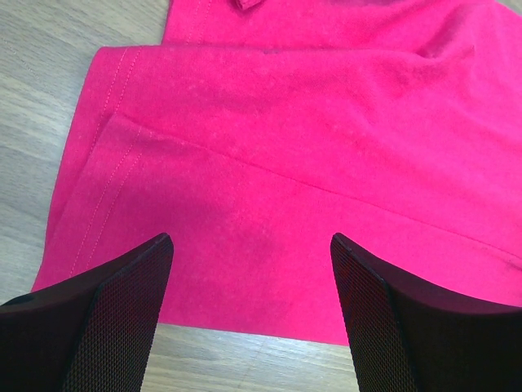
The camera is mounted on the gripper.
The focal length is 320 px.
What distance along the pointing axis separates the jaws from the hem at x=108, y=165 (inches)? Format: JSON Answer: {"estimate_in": 2.1}
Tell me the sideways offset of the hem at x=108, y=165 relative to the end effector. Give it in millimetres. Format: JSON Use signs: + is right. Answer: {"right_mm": -84}
